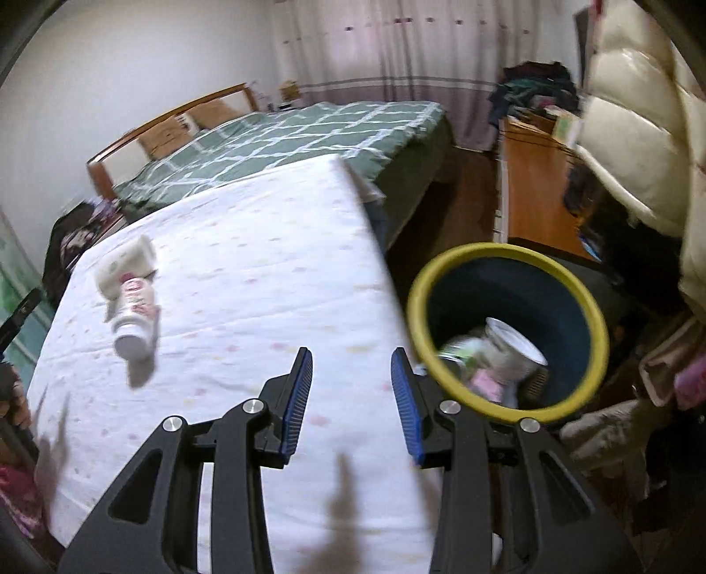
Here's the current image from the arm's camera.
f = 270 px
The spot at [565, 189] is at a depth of 0.644 meters.
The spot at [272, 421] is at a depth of 0.073 meters.
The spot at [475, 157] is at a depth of 2.323 meters.
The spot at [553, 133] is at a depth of 1.046 meters.
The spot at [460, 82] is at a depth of 1.894 meters.
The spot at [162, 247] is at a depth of 0.350 meters.
